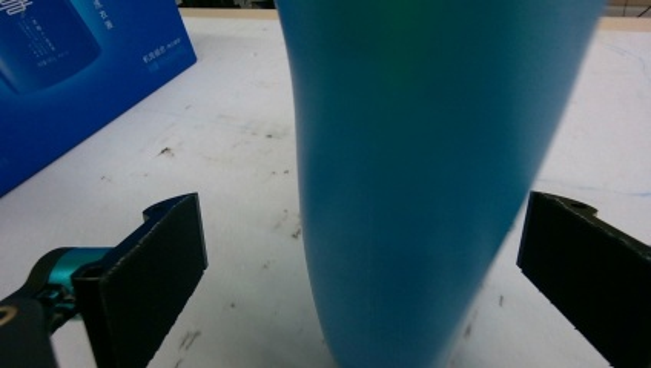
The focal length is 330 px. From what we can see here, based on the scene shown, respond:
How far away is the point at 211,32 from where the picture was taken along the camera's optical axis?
16.07 inches

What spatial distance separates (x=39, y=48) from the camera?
225 millimetres

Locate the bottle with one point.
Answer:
[413,167]

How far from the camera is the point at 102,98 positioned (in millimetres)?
268

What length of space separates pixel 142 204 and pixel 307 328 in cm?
13.2

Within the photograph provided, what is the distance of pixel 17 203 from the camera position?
220 millimetres

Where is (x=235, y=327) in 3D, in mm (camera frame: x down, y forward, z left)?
(61, 140, 38)

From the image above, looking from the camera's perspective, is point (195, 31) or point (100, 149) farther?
point (195, 31)

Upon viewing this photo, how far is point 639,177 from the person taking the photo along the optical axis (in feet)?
0.546

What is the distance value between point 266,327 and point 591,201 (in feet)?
0.535

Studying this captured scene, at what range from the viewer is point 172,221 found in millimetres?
80

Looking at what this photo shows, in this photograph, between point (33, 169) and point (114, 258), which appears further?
point (33, 169)

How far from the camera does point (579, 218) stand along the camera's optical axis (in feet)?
0.245

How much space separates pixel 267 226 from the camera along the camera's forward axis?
0.580 ft

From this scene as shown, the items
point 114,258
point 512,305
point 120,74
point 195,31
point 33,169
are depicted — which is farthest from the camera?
point 195,31

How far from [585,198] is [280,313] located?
155 millimetres

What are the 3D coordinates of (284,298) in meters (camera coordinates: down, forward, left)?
(0.051, 0.147, 0.018)

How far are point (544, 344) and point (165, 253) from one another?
131 mm
